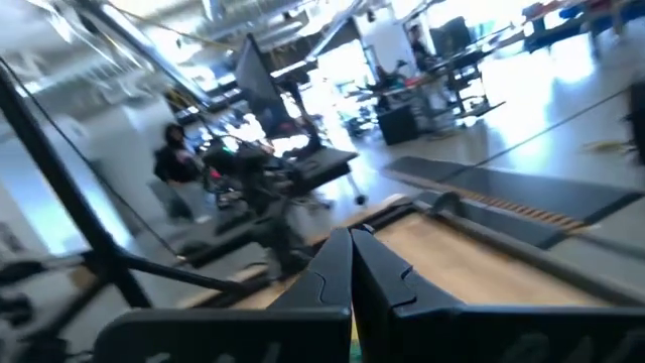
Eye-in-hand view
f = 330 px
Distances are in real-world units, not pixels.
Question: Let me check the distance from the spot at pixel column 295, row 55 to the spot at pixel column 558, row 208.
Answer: 467 centimetres

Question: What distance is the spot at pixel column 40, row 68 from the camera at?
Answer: 387 centimetres

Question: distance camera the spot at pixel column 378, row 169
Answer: 442 centimetres

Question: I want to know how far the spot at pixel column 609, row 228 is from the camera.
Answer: 177 centimetres

